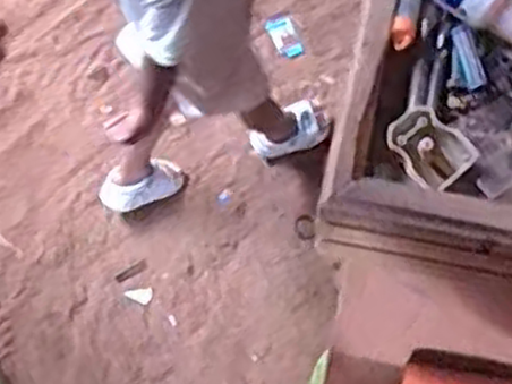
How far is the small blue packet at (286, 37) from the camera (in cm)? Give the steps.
Edge pixels: (275, 16), (296, 59)
Actual span ≈ 9.9 cm
Span in the image = sqrt((296 - 275)^2 + (59 - 16)^2) = 48 px
Focal length ≈ 870 px
Depth = focal length * actual span / span in the image = 870 * 9.9 / 48 = 179.4 cm
